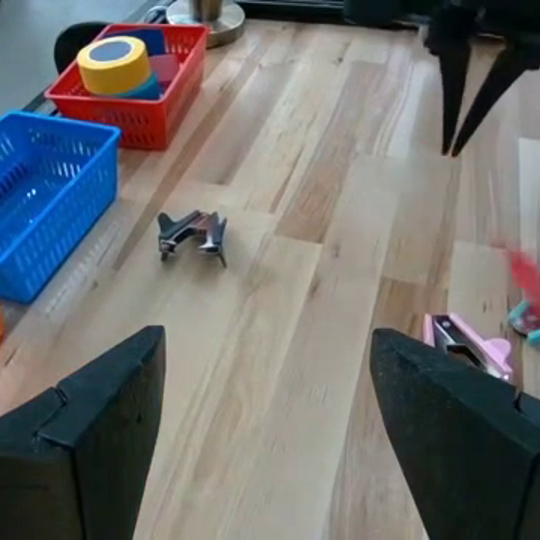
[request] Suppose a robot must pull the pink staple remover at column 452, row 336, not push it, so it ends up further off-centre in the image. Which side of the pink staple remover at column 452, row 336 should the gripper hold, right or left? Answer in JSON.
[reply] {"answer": "right"}
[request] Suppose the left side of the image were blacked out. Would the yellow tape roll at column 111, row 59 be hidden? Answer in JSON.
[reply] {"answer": "yes"}
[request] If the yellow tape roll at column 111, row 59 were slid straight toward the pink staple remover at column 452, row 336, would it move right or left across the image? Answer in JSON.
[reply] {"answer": "right"}
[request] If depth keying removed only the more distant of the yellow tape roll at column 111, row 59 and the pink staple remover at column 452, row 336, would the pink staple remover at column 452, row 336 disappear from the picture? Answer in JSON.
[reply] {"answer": "no"}
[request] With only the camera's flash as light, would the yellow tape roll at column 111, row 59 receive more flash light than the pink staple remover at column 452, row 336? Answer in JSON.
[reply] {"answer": "no"}
